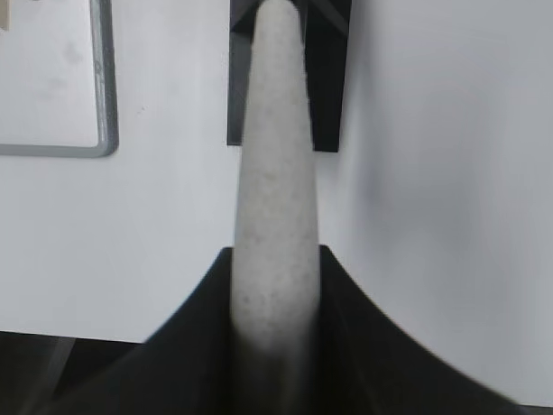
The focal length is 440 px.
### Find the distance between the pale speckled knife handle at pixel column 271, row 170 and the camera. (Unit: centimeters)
10

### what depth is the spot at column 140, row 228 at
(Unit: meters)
0.33

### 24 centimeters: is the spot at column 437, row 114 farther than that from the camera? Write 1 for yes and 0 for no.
1

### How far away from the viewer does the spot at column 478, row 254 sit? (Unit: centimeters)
33

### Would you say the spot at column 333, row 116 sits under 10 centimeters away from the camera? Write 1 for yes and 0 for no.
0

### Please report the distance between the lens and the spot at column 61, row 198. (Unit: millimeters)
330

